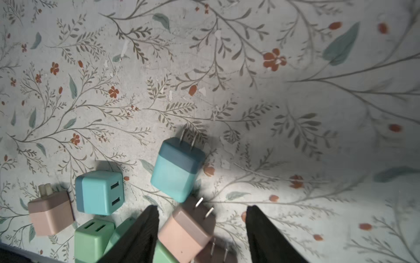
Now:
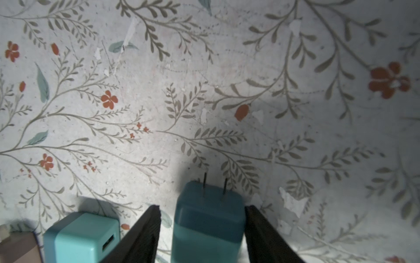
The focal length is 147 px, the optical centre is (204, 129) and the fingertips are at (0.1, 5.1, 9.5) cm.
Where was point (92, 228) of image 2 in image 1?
[104, 175]
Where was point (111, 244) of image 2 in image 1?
[116, 188]
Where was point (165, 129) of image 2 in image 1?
[148, 107]
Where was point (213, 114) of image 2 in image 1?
[176, 93]
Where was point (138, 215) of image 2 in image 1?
[134, 169]
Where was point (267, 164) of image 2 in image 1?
[211, 122]
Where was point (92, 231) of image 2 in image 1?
[104, 176]
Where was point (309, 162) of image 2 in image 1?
[235, 117]
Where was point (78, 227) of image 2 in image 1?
[95, 174]
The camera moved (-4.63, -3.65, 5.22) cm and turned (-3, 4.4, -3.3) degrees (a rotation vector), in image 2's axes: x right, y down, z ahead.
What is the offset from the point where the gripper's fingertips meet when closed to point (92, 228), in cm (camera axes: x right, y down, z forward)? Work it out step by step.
Same point in image 1: (104, 175)
Lens distortion: small
Without the rotation = (104, 175) rotated by (3, -4.4, 3.3) degrees = (86, 163)
Disparity in y = 163 − 228 = -65 px
Pixels from centre = 163 − 129 = 34 px
Depth = (focal length × move down − pixels from centre × move ahead) / disparity = (147 × (-3.65) − 34 × 5.22) / (-65) = (-536.55 − 177.48) / (-65) = -714.03 / (-65) = 11.0 cm
Right of the camera ≈ -8.4 cm
Down from the camera ≈ 6.9 cm
Offset = (right, down, depth) − fingertips = (-8.4, 6.9, 11.0) − (0.1, 5.1, 9.5) = (-8.5, 1.8, 1.5) cm
Would the fingertips close on that exact spot? no
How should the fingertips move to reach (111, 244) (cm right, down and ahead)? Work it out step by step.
Same point in image 1: (116, 188)
Lens distortion: small
Without the rotation = (116, 188) rotated by (3, -4.4, 3.3) degrees = (99, 176)
Disparity in y = 176 − 244 = -68 px
Pixels from centre = 176 − 129 = 47 px
Depth = (focal length × move down − pixels from centre × move ahead) / disparity = (147 × (-3.65) − 47 × 5.22) / (-68) = (-536.55 − 245.34) / (-68) = -781.89 / (-68) = 11.5 cm
Right of the camera ≈ -7.3 cm
Down from the camera ≈ 8.4 cm
Offset = (right, down, depth) − fingertips = (-7.3, 8.4, 11.5) − (0.1, 5.1, 9.5) = (-7.4, 3.3, 2.0) cm
Would the fingertips close on that exact spot? no
